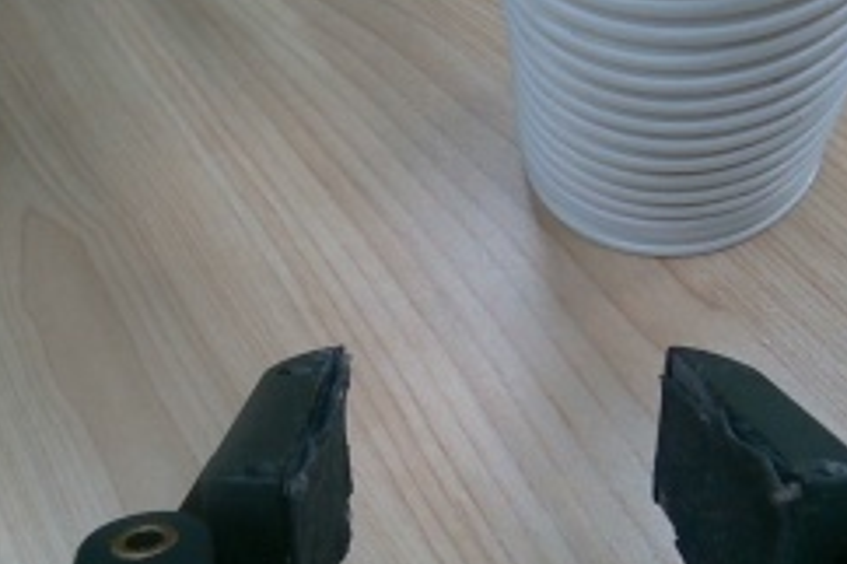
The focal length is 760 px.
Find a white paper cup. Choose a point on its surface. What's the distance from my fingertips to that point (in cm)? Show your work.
Where the fingertips would meet: at (503, 411), depth ≈ 11.2 cm
White paper cup: at (687, 47), depth ≈ 12.3 cm
Ahead = object depth - fingertip depth = 12.3 - 11.2 = 1.1 cm
Right of the fingertips ≈ 3.1 cm
Down from the fingertips ≈ -5.8 cm
Distance = sqrt(ahead^2 + right^2 + down^2) = sqrt(1.1^2 + 3.1^2 + (-5.8)^2) = 6.7 cm
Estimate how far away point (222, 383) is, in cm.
18.8
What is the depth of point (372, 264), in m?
0.19
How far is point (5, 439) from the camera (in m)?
0.19
